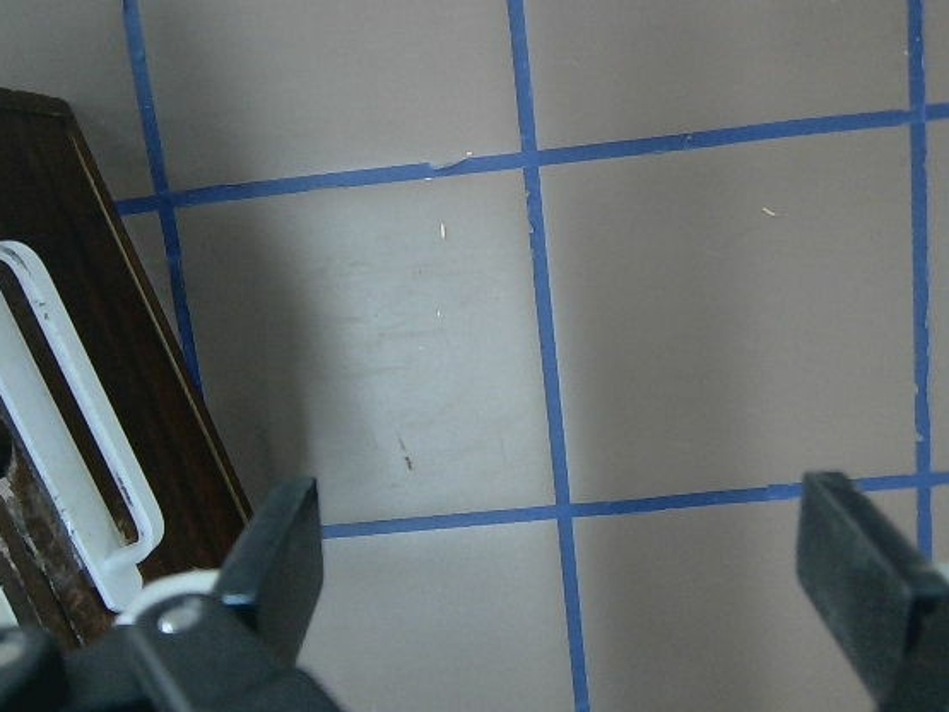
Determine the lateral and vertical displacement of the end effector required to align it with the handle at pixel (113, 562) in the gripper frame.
Left 19.9 centimetres, then down 12.9 centimetres

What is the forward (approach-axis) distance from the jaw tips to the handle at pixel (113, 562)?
Approx. 19.1 centimetres

